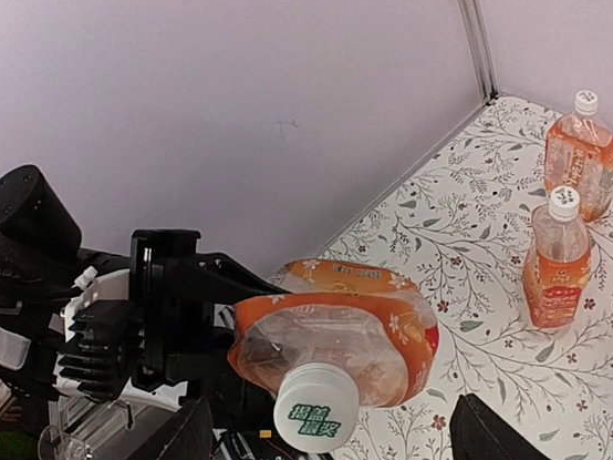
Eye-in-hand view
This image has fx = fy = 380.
**Is it the case that pixel (175, 443) is closer to the camera than pixel (158, 335)? (Y/N)**
Y

**Is it the case that pixel (486, 320) is closer to the camera than pixel (262, 243)? (Y/N)**
Y

**Is it the case that pixel (347, 359) is closer to the camera than pixel (449, 53)? (Y/N)**
Y

**How far into the scene is pixel (484, 37), counting from the camera? Give it in cm. A rough figure will do.**
The depth is 65cm.

**Now find how far pixel (158, 335) is from pixel (449, 53). Give it in cm. A rough figure will do.**
Estimated: 72cm.

**How far is pixel (262, 243) to pixel (484, 37)? Give it in cm. A rough figure will do.**
About 61cm, straight-line.

